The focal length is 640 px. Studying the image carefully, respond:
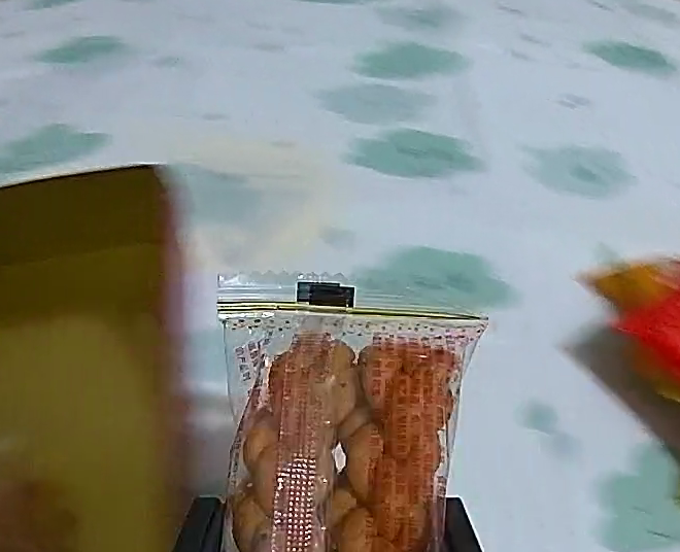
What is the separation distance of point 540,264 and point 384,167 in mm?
96

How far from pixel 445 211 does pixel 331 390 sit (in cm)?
20.4

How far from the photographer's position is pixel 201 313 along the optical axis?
0.874 ft

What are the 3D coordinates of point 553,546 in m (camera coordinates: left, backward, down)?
(-0.077, -0.202, 0.094)

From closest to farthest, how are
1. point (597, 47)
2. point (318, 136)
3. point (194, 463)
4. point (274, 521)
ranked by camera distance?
point (274, 521), point (194, 463), point (318, 136), point (597, 47)

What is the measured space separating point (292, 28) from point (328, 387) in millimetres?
374

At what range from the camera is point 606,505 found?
0.694 feet

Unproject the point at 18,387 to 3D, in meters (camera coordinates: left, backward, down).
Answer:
(0.136, -0.240, 0.044)

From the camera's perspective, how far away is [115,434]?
228 mm

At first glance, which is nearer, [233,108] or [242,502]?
[242,502]

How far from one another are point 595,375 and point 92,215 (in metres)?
0.23

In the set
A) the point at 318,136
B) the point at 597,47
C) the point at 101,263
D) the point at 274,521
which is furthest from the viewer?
the point at 597,47

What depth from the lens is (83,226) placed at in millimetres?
272

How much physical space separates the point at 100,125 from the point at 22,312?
0.14 meters

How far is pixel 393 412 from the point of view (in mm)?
116

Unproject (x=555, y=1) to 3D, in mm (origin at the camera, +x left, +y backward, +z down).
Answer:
(-183, -488, -240)

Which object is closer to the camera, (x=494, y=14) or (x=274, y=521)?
(x=274, y=521)

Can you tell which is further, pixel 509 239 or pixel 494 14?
pixel 494 14

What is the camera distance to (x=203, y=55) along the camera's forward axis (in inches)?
16.07

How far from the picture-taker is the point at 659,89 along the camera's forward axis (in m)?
0.40

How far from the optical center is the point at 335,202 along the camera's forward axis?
1.023ft

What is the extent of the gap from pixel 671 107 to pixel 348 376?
379 mm

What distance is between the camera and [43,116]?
0.37 metres
